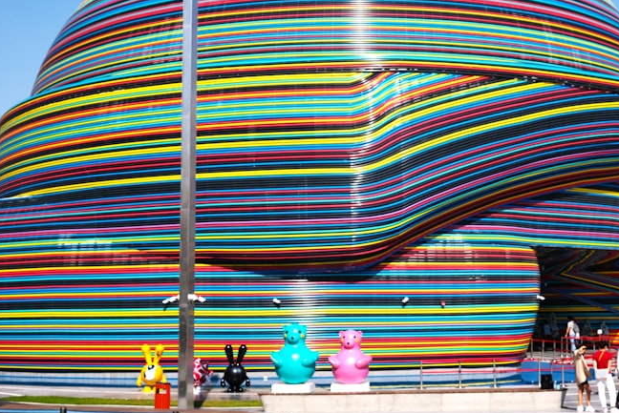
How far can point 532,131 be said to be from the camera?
2713cm

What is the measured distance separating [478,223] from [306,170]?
600 centimetres

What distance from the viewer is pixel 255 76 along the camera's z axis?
26.2 meters

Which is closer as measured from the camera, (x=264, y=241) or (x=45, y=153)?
(x=264, y=241)

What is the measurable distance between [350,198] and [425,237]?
9.78ft

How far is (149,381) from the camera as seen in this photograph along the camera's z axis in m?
22.6

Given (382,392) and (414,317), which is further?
(414,317)

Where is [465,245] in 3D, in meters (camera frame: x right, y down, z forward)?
(4.77, 1.20, 27.03)

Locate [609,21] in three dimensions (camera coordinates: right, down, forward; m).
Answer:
(11.34, -7.00, 32.80)

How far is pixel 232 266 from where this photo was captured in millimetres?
25962

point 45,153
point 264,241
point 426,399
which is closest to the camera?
point 426,399

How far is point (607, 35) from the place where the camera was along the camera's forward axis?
106ft

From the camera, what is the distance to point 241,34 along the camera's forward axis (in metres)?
27.4

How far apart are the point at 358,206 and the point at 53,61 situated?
48.4ft

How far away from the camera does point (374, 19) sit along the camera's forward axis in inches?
1088

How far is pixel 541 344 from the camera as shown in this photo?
37.1 metres

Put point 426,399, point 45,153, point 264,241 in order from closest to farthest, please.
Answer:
1. point 426,399
2. point 264,241
3. point 45,153

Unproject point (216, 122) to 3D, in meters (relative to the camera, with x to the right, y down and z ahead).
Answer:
(-2.70, -2.45, 26.02)

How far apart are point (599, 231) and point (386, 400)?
13.5 metres

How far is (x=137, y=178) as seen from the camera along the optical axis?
26970 millimetres

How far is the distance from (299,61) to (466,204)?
6691 millimetres

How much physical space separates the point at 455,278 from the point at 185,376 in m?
11.4

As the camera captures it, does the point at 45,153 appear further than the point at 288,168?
Yes
